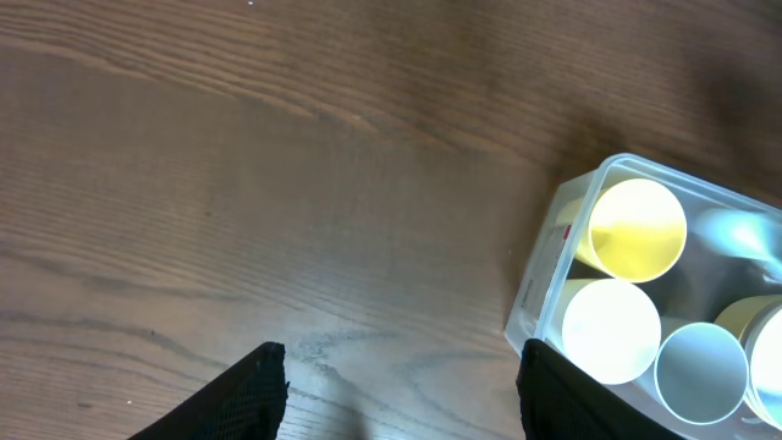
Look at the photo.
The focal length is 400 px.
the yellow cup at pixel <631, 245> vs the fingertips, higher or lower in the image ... Higher
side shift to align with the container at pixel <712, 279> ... Right: 31 cm
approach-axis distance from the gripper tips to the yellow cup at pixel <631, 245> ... 21 cm
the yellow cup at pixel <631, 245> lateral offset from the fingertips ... Right: 19 cm
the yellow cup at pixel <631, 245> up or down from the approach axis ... Down
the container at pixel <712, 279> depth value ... 39 cm
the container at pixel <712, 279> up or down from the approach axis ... Down
